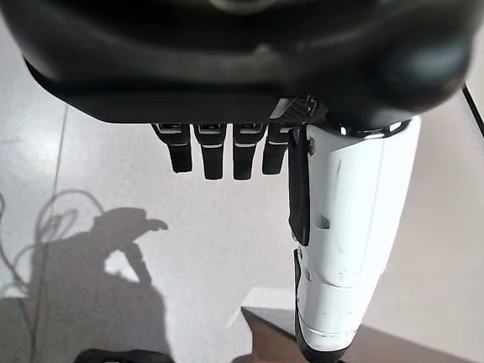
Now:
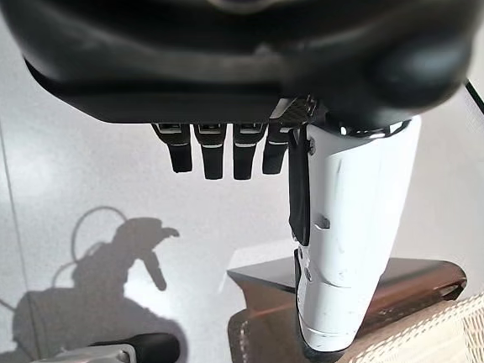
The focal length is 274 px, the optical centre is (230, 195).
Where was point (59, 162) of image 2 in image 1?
[111, 150]
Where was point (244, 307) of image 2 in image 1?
[250, 351]
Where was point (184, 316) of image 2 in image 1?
[187, 344]
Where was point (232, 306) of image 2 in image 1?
[238, 347]
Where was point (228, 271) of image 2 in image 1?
[242, 308]
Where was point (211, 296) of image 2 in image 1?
[220, 329]
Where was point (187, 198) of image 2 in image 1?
[221, 220]
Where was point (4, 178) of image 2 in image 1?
[56, 150]
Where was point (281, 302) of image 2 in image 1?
[287, 357]
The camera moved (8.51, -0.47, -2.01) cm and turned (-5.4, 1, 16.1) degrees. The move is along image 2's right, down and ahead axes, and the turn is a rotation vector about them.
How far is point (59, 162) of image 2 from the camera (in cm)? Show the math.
In image 1: (111, 150)
Lens distortion: small
Corrected for the turn = (111, 150) rotated by (5.4, -1, -16.1) degrees = (92, 159)
Shift in x = 92 − 59 = 33 px
Pixels from centre = 92 − 230 = -138 px
Depth = (focal length × move right − pixels from centre × move ahead) ÷ shift = (274 × 8.51 − (-138) × (-2.01)) ÷ 33 = (2331.74 − 277.38) ÷ 33 = 2054.36 ÷ 33 = 62.3 cm
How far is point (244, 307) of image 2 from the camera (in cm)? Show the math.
In image 1: (250, 351)
Lens distortion: small
Corrected for the turn = (250, 351) rotated by (5.4, -1, -16.1) degrees = (281, 308)
Shift in x = 281 − 244 = 37 px
Pixels from centre = 281 − 230 = 51 px
Depth = (focal length × move right − pixels from centre × move ahead) ÷ shift = (274 × 8.51 − 51 × (-2.01)) ÷ 37 = (2331.74 − (-102.51)) ÷ 37 = 2434.25 ÷ 37 = 65.8 cm
